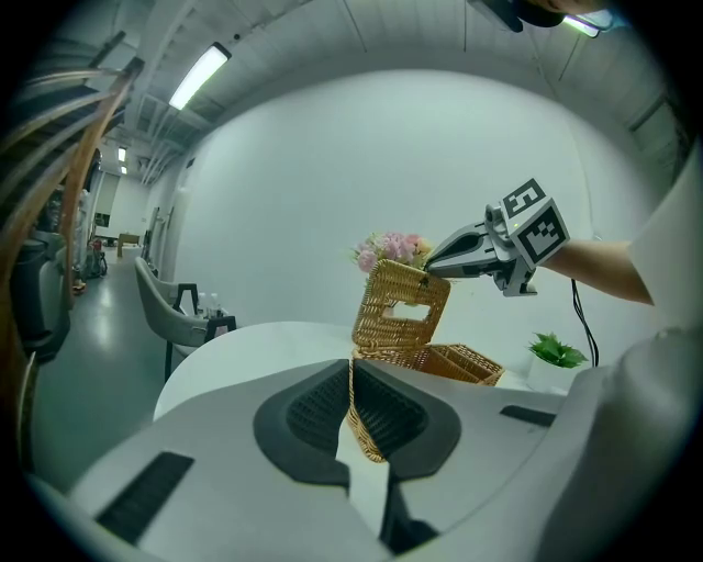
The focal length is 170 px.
pixel [497, 267] distance to camera:
181 mm.
more remote of pixel [244, 229] and pixel [313, 380]:
Pixel [244, 229].
pixel [420, 220] range from camera:
573 mm.
pixel [332, 182] or pixel [450, 193] in front:
Pixel [450, 193].
pixel [457, 210] camera distance:
527 mm.
pixel [313, 380] ↔ pixel [244, 229] distance:
1104 mm.
